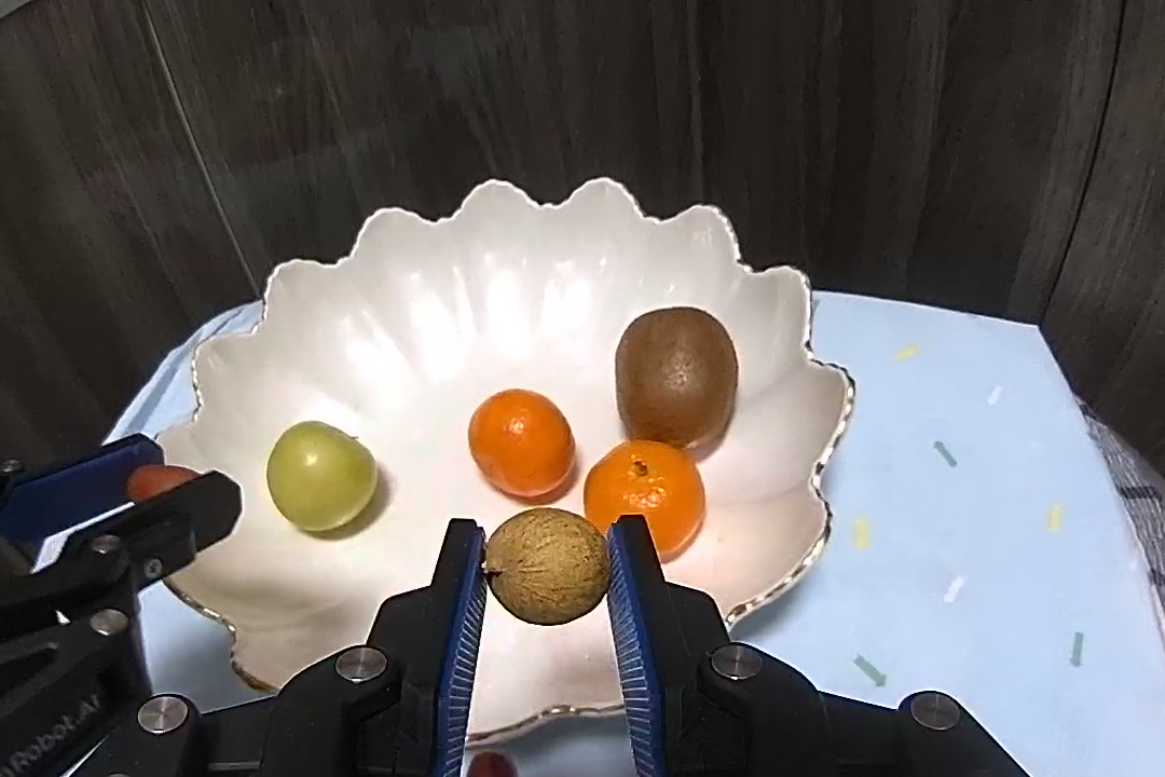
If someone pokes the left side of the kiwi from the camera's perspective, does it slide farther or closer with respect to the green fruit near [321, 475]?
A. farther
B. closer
A.
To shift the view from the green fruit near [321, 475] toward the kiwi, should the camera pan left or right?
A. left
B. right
B.
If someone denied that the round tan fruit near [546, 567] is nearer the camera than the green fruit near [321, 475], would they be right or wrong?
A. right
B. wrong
B.
